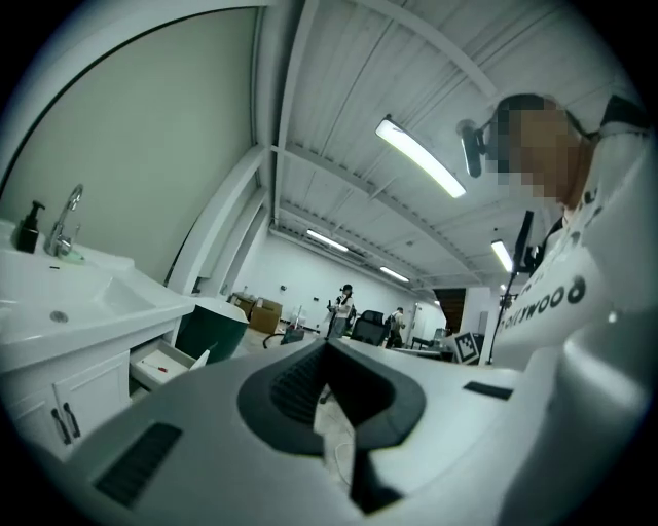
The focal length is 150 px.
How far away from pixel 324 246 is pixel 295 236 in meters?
0.753

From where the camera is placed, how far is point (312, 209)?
9.994 ft

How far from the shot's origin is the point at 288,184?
2.506 m

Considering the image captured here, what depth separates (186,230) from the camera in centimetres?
113.7

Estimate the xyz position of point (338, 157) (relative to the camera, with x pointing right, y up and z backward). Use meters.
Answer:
(0.121, 1.386, -1.788)

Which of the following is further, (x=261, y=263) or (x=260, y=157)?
(x=261, y=263)

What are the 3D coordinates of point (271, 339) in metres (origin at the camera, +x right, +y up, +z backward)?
(-1.056, -1.395, -2.591)

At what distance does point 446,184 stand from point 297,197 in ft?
7.980

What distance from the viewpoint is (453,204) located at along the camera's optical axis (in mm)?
1799

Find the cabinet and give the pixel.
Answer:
(95,388)

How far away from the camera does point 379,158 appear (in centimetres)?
161.6

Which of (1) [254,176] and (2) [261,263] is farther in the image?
(2) [261,263]

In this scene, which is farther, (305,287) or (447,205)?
(305,287)

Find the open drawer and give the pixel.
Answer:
(166,365)

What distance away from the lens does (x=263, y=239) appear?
3605 mm

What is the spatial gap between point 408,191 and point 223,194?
2.302 meters

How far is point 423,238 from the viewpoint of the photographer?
269.1 centimetres

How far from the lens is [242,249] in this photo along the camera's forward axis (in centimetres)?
276.9

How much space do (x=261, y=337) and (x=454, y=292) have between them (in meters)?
4.945
